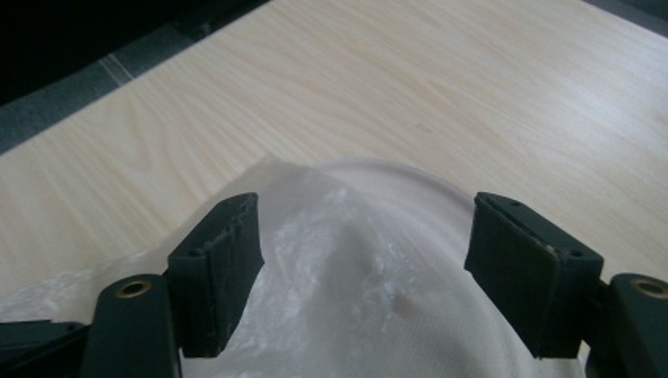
measured distance the surface at <350, 163> to the surface at <377, 133>:
30 mm.
lens-to-surface at <400, 92> distance:
248 mm.
the surface at <377, 133> distance to camera:
232 mm.
sensor-to-surface at <66, 260> distance:
196 mm.
the surface at <616, 265> distance to camera:
186 mm.
distance from the surface at <400, 92> to the surface at <221, 129>:
130 mm.
